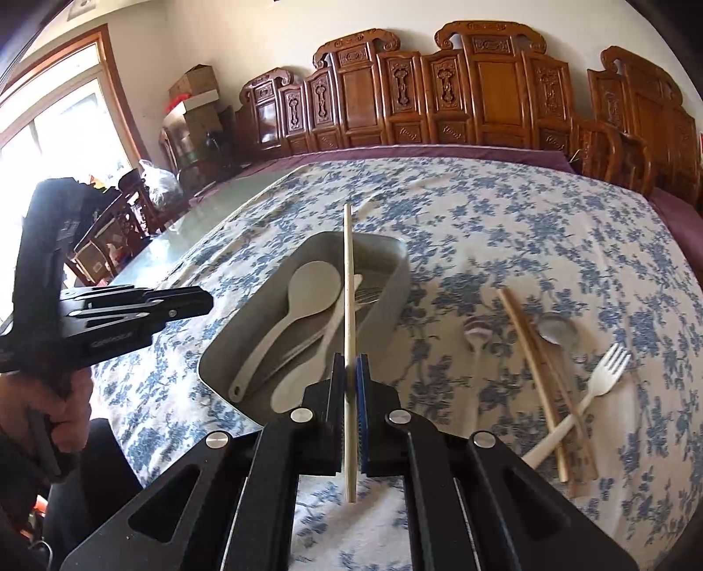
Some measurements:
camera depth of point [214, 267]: 43.5 centimeters
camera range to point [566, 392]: 15.6 centimeters
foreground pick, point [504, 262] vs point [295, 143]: Point [504, 262]
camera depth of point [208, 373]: 20.9 centimeters
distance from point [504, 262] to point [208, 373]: 33.1 centimeters
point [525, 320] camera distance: 21.4 centimeters
